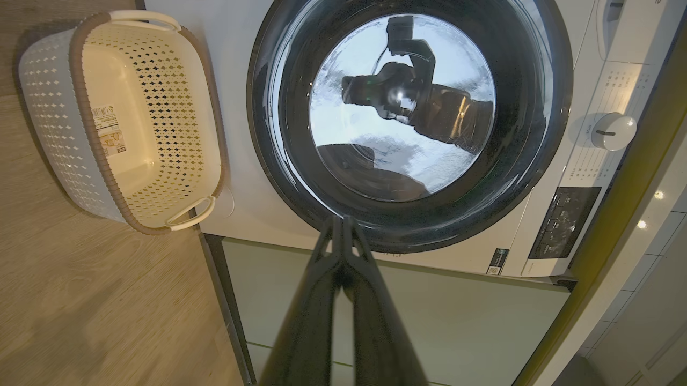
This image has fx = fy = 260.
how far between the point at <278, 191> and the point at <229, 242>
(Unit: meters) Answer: 0.238
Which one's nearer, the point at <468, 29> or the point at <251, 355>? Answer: point at <468, 29>
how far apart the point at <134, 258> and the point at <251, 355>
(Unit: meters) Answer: 0.550
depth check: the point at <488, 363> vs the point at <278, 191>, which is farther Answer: point at <488, 363>
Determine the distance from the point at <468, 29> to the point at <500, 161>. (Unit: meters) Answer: 0.201
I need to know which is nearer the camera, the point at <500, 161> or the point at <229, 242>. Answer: point at <500, 161>
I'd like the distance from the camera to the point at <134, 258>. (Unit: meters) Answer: 0.500
